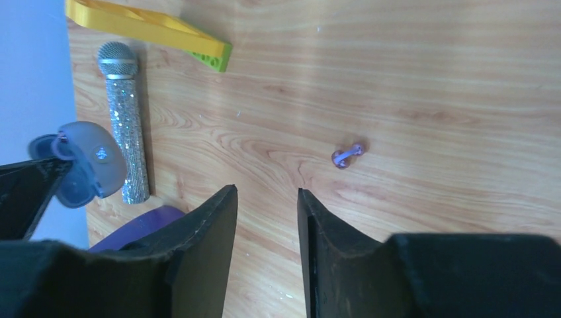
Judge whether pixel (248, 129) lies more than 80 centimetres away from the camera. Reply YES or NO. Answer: NO
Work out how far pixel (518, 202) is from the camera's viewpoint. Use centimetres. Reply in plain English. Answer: Pixel (518, 202) has a depth from the camera of 19.6 centimetres.
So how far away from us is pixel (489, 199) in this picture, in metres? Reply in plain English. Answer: The distance from the camera to pixel (489, 199) is 0.205 metres.
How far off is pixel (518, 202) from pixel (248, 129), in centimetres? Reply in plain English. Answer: Pixel (518, 202) lies at a distance from pixel (248, 129) of about 24.4 centimetres.
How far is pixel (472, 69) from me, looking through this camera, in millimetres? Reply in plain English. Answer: Pixel (472, 69) lies at roughly 197 millimetres from the camera.
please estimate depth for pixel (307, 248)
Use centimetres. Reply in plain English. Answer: Pixel (307, 248) lies at roughly 9.5 centimetres from the camera.
